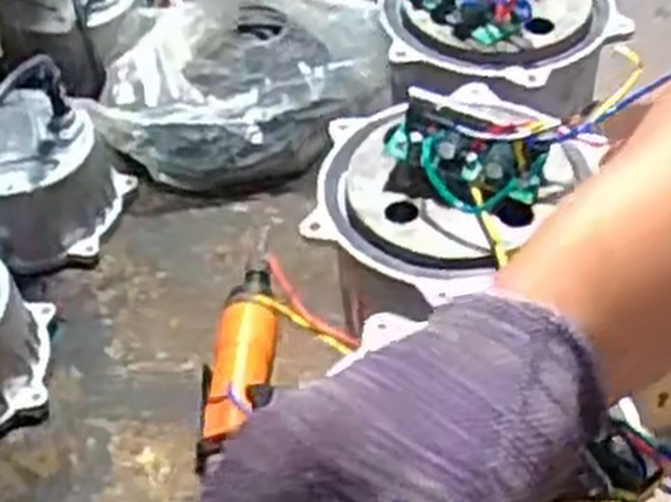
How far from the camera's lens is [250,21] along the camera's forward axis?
104.7cm

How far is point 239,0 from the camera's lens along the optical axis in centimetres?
103.5

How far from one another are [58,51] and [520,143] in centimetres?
56.1

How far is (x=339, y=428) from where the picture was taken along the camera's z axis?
291mm

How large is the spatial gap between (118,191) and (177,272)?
0.109 metres

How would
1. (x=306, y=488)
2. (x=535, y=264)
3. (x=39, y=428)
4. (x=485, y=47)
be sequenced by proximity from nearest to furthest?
(x=306, y=488), (x=535, y=264), (x=485, y=47), (x=39, y=428)

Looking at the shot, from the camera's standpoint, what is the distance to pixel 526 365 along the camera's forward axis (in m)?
0.300

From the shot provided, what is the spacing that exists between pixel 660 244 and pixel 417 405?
0.115 meters

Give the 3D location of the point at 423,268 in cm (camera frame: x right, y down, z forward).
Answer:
(4.4, 0.9, 54.5)

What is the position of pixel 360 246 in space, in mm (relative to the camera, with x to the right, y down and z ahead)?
(13, -2, 553)

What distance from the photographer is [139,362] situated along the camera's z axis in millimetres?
833

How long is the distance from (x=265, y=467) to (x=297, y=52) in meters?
0.697

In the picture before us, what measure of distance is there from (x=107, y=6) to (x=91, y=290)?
0.301m

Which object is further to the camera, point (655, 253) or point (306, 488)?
point (655, 253)

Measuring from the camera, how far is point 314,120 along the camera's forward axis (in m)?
0.949

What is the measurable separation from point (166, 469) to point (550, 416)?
511 mm

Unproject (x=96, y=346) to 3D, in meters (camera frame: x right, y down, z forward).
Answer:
(-0.181, 0.074, 0.852)

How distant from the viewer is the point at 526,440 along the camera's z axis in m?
0.287

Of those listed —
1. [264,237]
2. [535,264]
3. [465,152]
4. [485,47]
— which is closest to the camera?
[535,264]

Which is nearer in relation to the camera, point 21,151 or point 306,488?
point 306,488

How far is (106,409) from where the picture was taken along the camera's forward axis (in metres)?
0.807

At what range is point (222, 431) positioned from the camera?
74.2 centimetres

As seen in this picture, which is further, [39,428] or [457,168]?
[39,428]
